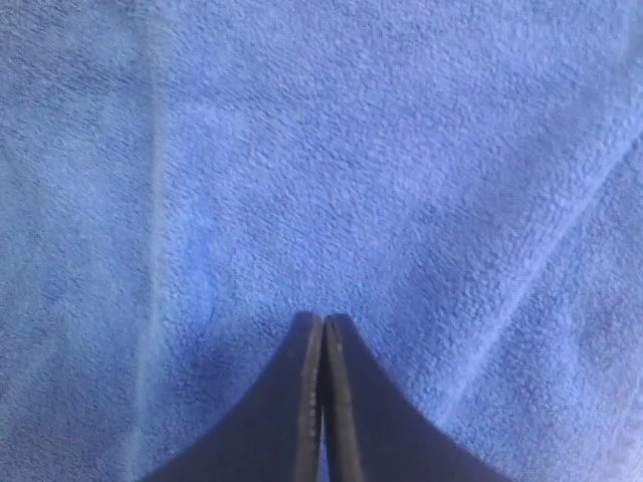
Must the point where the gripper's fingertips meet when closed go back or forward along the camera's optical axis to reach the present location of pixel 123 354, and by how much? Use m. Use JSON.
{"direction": "forward", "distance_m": 0.029}

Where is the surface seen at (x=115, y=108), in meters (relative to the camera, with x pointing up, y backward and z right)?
(0.032, -0.144, -0.059)

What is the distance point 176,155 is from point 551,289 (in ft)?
0.352

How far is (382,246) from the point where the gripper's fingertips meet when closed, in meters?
0.033

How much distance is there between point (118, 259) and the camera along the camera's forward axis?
147 millimetres

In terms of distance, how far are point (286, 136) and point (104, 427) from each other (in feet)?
0.342

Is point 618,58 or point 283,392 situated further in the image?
point 618,58

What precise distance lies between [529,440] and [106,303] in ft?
0.410

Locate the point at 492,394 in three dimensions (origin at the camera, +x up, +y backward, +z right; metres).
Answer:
(-0.047, -0.134, 0.046)

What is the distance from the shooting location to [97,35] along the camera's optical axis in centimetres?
14.0

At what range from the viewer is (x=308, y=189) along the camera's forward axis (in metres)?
0.137

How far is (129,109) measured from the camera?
143 millimetres

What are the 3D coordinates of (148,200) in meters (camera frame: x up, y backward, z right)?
(0.006, -0.143, -0.050)

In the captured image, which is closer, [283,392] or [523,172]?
[283,392]

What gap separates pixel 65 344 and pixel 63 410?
2.1cm

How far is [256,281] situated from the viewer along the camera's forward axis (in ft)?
0.463

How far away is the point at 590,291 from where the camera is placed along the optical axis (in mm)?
128

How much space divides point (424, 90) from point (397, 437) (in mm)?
90

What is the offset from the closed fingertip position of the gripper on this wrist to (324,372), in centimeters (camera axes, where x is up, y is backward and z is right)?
(0.2, 2.2, 0.1)

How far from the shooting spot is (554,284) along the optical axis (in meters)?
0.129

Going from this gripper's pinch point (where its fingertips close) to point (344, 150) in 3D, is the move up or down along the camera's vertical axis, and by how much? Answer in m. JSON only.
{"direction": "up", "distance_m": 0.051}

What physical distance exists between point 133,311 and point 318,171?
0.069m

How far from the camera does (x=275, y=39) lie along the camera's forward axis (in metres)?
0.135

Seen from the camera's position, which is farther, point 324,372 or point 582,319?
point 582,319

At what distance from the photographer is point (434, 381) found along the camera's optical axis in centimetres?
13.2
